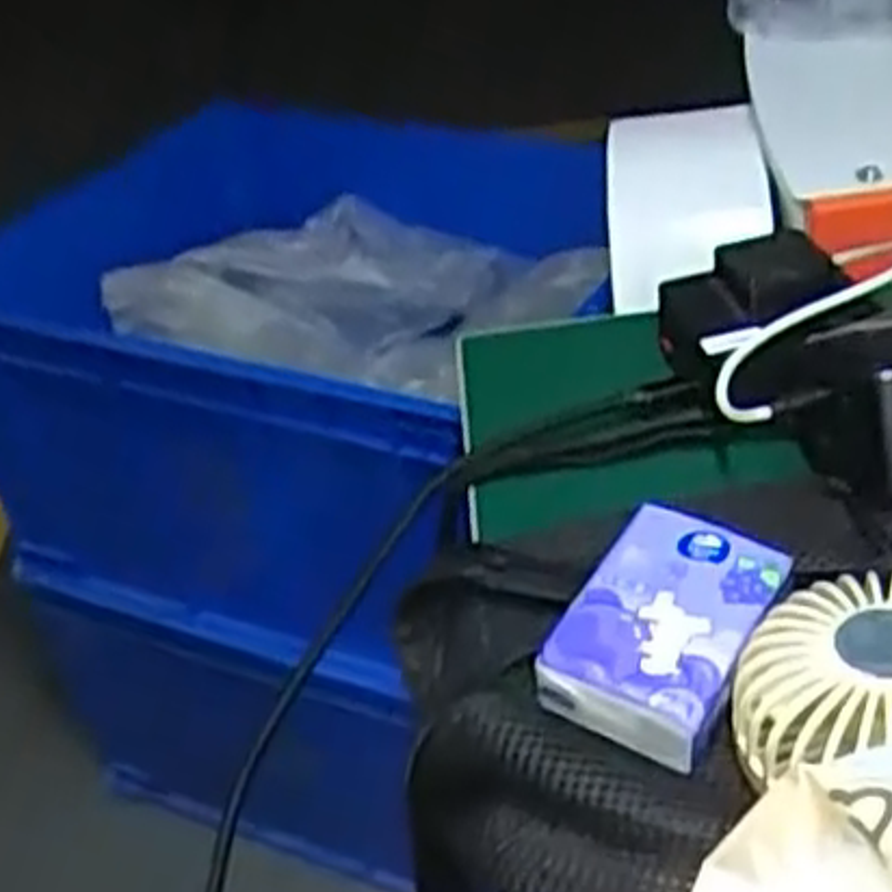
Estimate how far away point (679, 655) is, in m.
0.414
